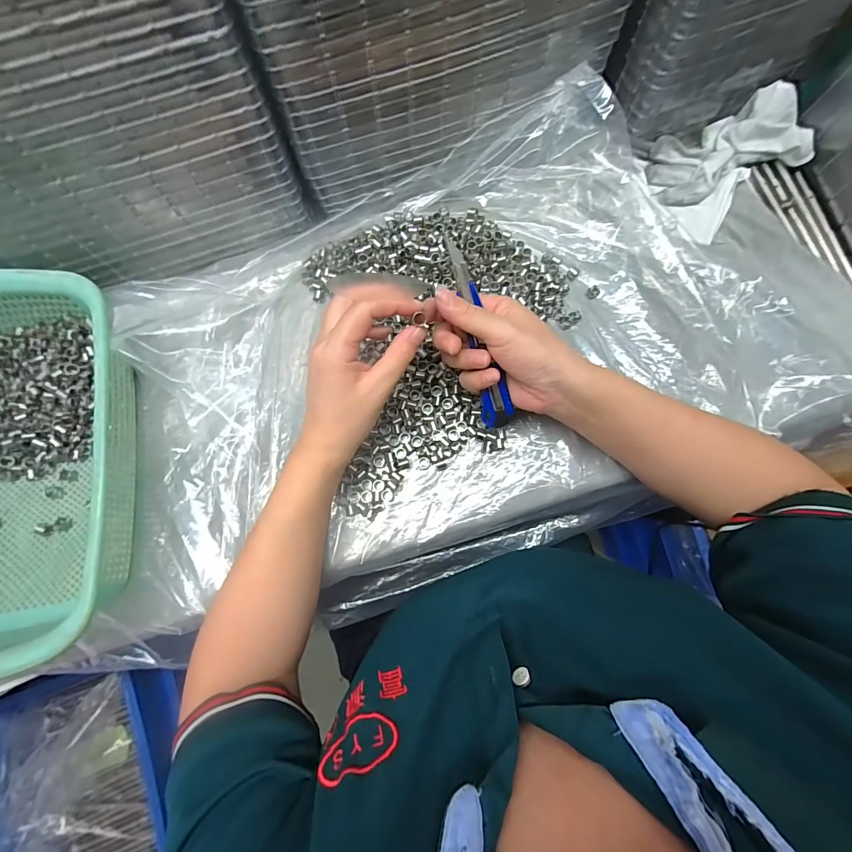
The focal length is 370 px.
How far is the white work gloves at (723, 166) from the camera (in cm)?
35.8
